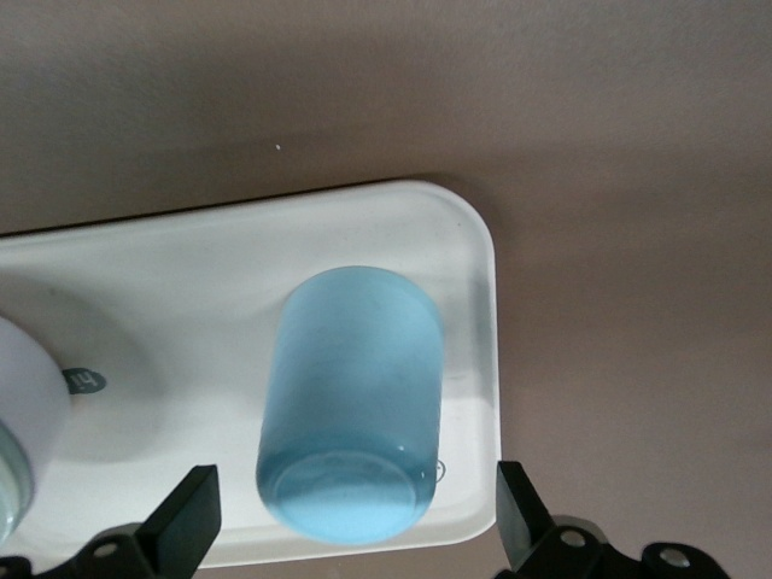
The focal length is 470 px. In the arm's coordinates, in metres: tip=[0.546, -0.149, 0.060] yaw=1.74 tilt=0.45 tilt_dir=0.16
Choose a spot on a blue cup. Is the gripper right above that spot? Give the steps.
Blue cup: at (350, 404)
Going straight down, the gripper lands at: (360, 471)
Offset right in the image ≈ -0.001 m
Offset up in the image ≈ 0.037 m
Image right, in the arm's axes = (cos(yaw), sin(yaw)) = (cos(1.74), sin(1.74)) = (-0.168, 0.986)
Image up, in the arm's axes = (-sin(yaw), cos(yaw)) = (-0.986, -0.168)
Move = offset right × image right + offset up × image up = -0.001 × (-0.168, 0.986) + 0.037 × (-0.986, -0.168) = (-0.036, -0.007) m
Target = tip + move = (0.546, -0.149) + (-0.036, -0.007) = (0.510, -0.156) m
Length of the move = √((-0.036)² + (-0.007)²) = 0.037 m
Lined up (within 0.02 m)? 0.037 ≥ 0.02, so no
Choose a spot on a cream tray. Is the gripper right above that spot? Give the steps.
Cream tray: at (465, 241)
Going straight down, the gripper lands at: (360, 471)
Offset right in the image ≈ 0.043 m
Offset up in the image ≈ 0.057 m
Image right, in the arm's axes = (cos(yaw), sin(yaw)) = (cos(1.74), sin(1.74)) = (-0.168, 0.986)
Image up, in the arm's axes = (-sin(yaw), cos(yaw)) = (-0.986, -0.168)
Move = offset right × image right + offset up × image up = 0.043 × (-0.168, 0.986) + 0.057 × (-0.986, -0.168) = (-0.063, 0.033) m
Target = tip + move = (0.546, -0.149) + (-0.063, 0.033) = (0.483, -0.116) m
Length of the move = √((-0.063)² + 0.033²) = 0.071 m
Lined up (within 0.02 m)? 0.071 ≥ 0.02, so no
